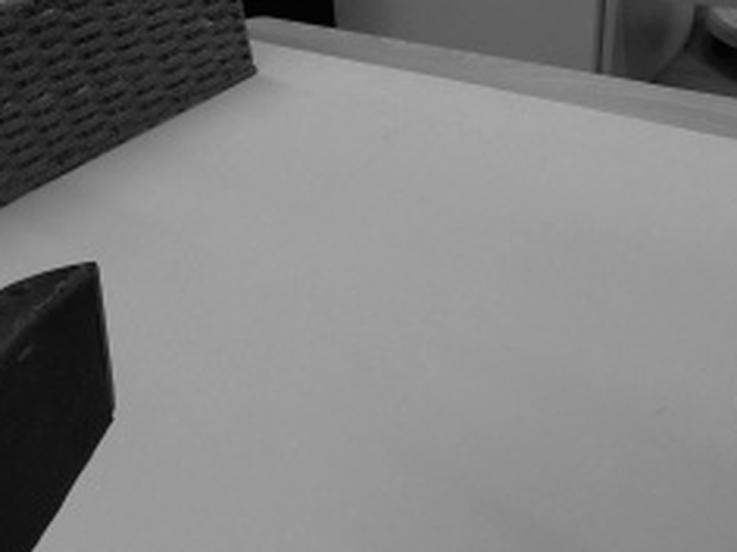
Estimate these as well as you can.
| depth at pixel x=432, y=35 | 67.6 inches |
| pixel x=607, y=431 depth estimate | 10.2 inches |
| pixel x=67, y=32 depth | 17.5 inches |
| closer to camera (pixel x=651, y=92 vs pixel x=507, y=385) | Pixel x=507, y=385 |
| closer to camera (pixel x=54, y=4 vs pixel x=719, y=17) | Pixel x=54, y=4 |
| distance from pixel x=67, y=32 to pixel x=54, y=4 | 0.7 inches |
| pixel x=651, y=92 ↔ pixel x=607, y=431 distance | 13.1 inches |
